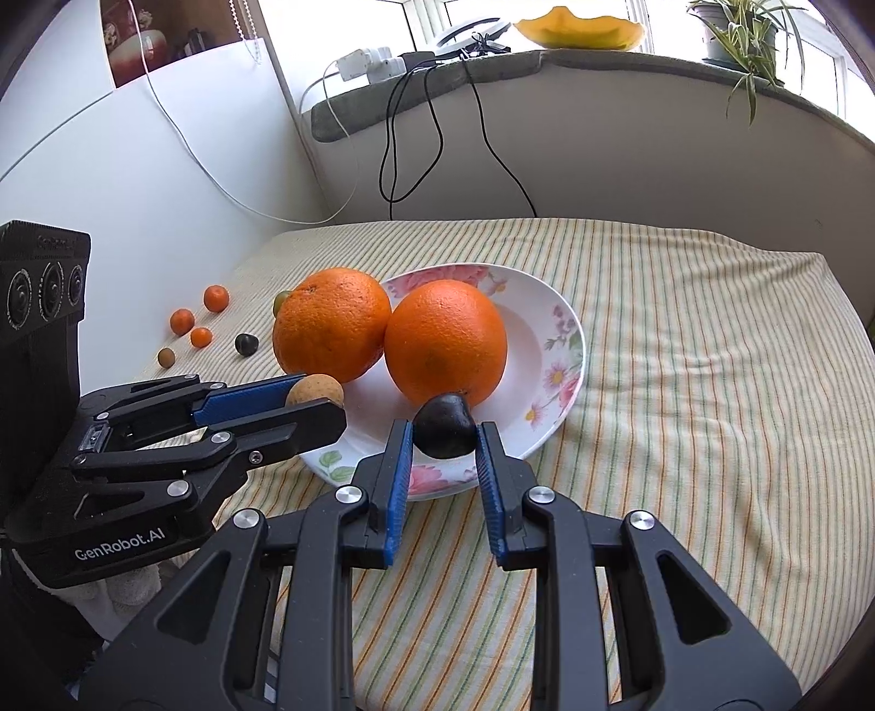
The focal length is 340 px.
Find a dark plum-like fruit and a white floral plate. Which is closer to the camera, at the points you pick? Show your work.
Dark plum-like fruit: at (444, 426), depth ≈ 11.4 cm
White floral plate: at (552, 306), depth ≈ 19.6 cm
Depths: 11.4 < 19.6
Closer: dark plum-like fruit
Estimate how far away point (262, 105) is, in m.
0.431
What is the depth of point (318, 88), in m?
0.495
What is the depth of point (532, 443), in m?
0.133
